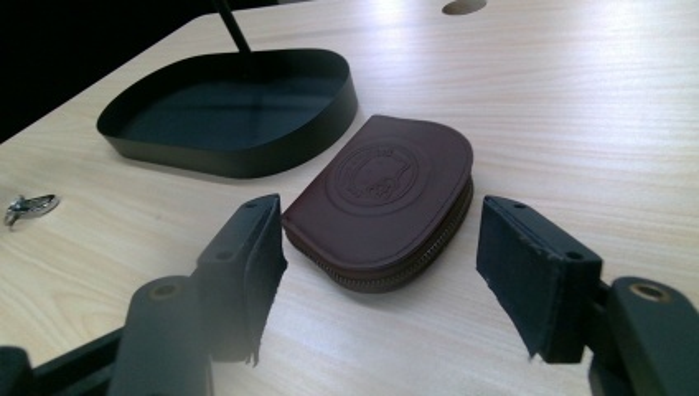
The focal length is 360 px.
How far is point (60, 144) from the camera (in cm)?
43.5
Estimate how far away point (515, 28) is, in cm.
33.7
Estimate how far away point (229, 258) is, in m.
0.070
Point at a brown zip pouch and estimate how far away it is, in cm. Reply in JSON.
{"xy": [371, 220], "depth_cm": 18.3}
